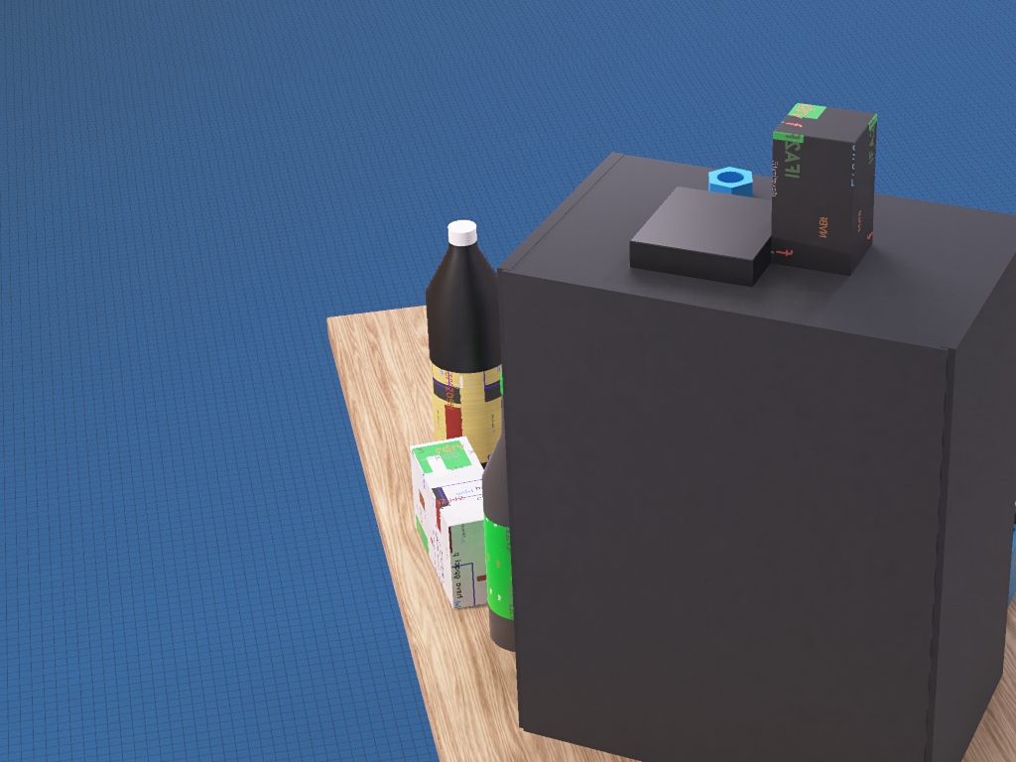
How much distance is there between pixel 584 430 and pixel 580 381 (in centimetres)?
4.9

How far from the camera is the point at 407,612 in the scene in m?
2.526

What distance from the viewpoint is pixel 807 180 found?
2.039m

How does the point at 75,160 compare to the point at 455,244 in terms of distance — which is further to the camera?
the point at 75,160

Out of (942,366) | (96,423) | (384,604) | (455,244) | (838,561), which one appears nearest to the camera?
(942,366)

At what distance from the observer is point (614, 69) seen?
235.34 inches

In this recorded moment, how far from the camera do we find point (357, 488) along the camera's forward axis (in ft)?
14.266

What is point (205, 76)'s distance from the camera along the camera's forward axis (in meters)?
6.044

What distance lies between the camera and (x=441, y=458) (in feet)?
8.494

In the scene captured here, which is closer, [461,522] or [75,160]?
[461,522]

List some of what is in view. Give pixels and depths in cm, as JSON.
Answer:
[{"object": "box", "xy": [823, 189], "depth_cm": 203.6}]

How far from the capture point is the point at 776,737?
221.4cm

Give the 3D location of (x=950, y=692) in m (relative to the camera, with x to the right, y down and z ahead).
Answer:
(0.395, 0.278, 2.173)

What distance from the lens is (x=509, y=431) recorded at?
217.9 cm

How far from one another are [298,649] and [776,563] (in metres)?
1.919

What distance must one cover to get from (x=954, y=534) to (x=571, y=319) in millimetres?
374

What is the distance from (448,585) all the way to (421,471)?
0.129 metres

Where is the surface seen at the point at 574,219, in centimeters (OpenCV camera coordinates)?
(6.0, -14.4, 218.1)
